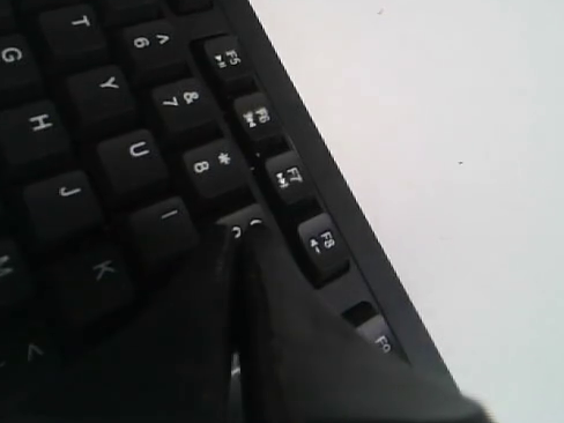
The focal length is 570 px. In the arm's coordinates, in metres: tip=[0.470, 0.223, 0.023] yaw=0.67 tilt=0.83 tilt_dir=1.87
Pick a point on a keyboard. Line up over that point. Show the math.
Keyboard: pixel (83, 103)
Going straight down, the gripper lands at: (212, 305)
Gap right in the picture ≈ -0.034 m
Gap up in the picture ≈ 0.046 m
Picture right, in the arm's axes = (cos(yaw), sin(yaw)) = (cos(0.67), sin(0.67)) = (0.784, 0.621)
Picture up, in the arm's axes = (-sin(yaw), cos(yaw)) = (-0.621, 0.784)
Move = gap right · picture right + gap up · picture up = -0.034 · (0.784, 0.621) + 0.046 · (-0.621, 0.784) = (-0.055, 0.015) m
Target = tip + move = (0.470, 0.223) + (-0.055, 0.015) = (0.415, 0.238) m
Length of the move = √((-0.055)² + 0.015²) = 0.057 m
Lined up to begin with (within 0.02 m)? 0.057 ≥ 0.02, so no
